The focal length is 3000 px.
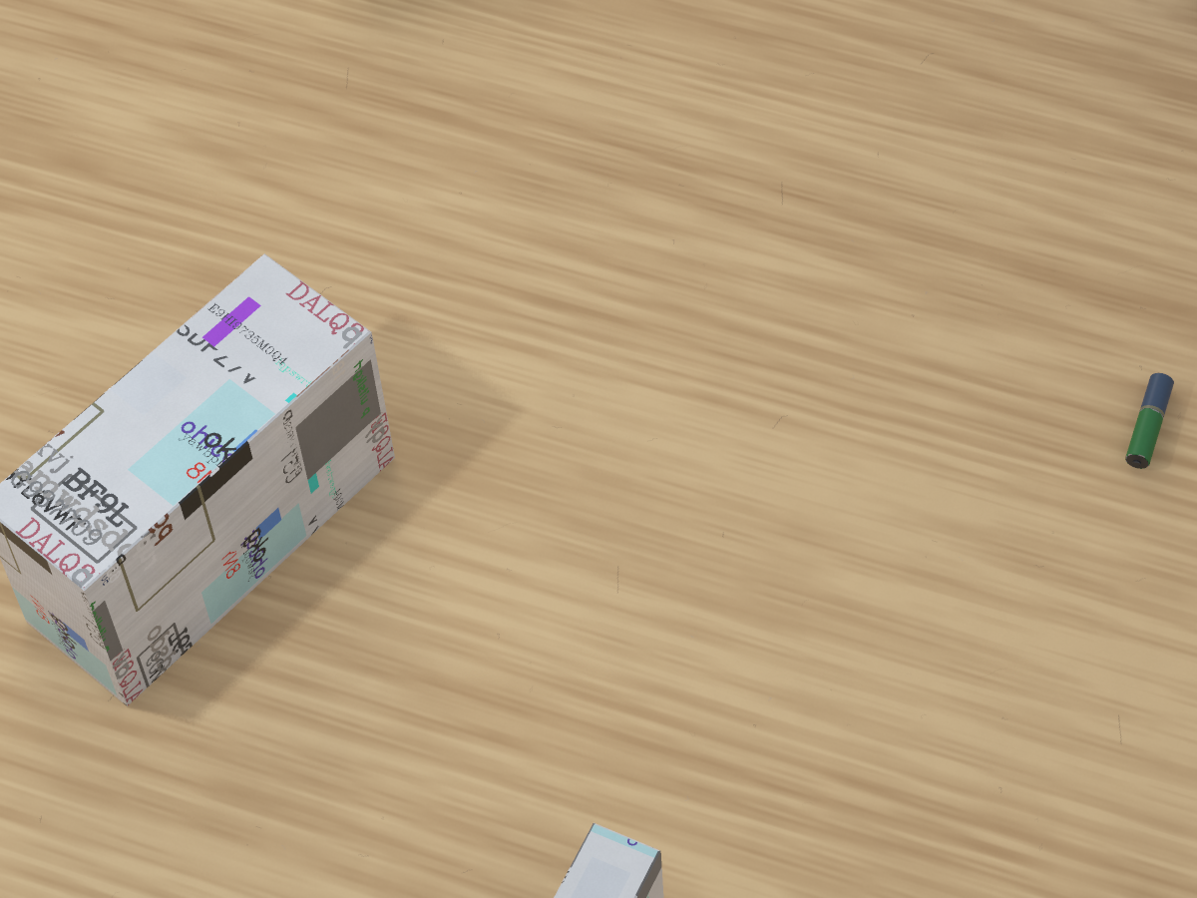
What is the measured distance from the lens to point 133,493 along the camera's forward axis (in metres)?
1.170

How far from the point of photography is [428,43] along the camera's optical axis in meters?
1.414

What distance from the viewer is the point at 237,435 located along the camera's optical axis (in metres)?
1.182

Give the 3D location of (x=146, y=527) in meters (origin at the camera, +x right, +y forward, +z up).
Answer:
(-0.175, 1.161, -0.030)

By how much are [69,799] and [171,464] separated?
14.5 cm

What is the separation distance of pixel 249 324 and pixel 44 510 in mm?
114

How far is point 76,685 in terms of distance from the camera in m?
1.232

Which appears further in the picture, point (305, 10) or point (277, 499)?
point (305, 10)

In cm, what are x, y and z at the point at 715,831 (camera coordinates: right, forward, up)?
(4.6, 118.3, -15.1)

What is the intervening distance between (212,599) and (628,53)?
1.142 feet

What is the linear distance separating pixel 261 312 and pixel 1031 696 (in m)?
0.348

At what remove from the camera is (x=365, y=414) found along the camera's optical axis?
1.243m

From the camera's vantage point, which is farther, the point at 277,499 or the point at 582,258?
the point at 582,258

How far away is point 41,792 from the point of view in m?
1.206

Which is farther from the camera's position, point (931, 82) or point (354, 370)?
point (931, 82)

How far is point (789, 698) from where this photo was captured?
3.984ft

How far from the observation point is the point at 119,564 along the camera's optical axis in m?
1.156
